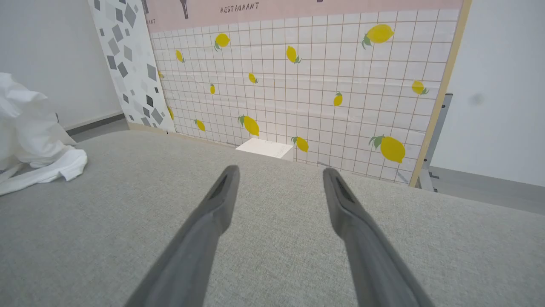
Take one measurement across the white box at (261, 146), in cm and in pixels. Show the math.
Physical size: about 23.6 cm
Edges: (243, 143), (293, 153)
Apparent size = sqrt((293 - 243)^2 + (153 - 143)^2) = 51 px
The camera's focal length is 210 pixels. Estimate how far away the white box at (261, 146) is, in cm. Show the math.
Distance = focal length * physical size / apparent size = 210 * 23.6 / 51 = 97.2 cm
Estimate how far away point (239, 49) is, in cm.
84.9
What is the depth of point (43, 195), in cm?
28.7
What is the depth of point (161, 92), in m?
1.19
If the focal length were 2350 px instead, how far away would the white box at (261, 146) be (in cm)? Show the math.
Distance = focal length * physical size / apparent size = 2350 * 23.6 / 51 = 1087.5 cm
